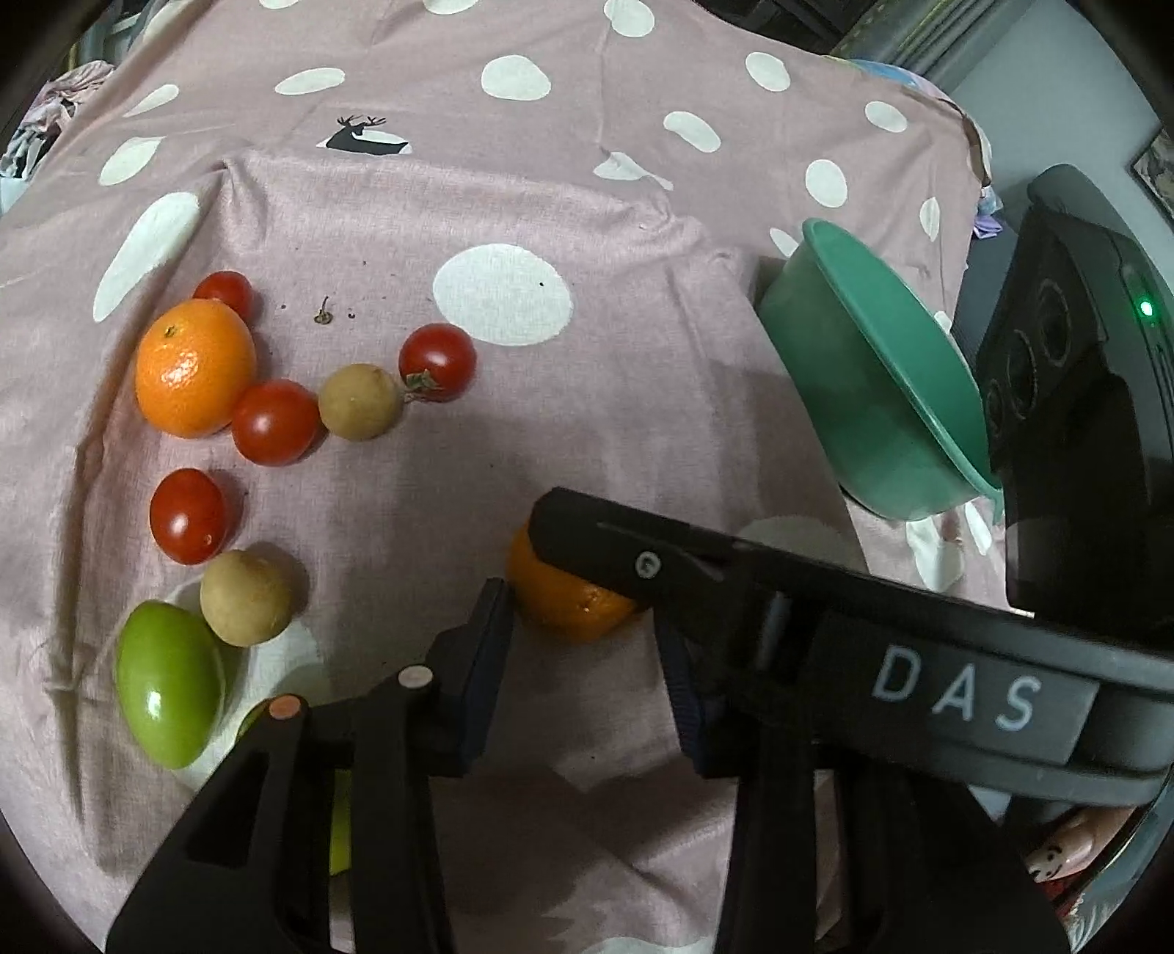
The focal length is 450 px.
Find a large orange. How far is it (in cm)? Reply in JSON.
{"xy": [580, 610], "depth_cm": 11.2}
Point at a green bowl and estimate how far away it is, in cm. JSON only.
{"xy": [886, 385], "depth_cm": 15.9}
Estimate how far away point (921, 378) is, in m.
0.266
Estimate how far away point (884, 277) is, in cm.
25.0
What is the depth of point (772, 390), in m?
0.190
